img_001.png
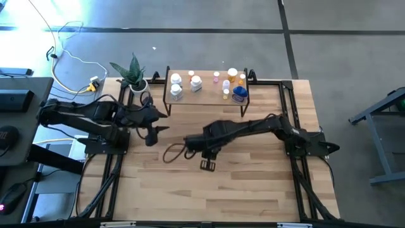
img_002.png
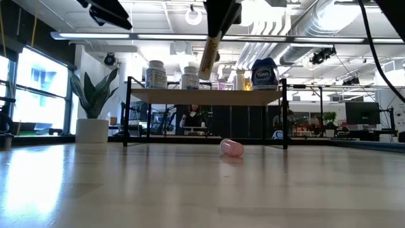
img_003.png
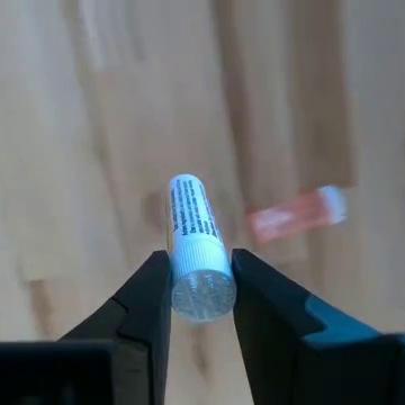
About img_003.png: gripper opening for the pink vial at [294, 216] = 2.5 cm
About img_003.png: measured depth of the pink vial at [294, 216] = 27.6 cm
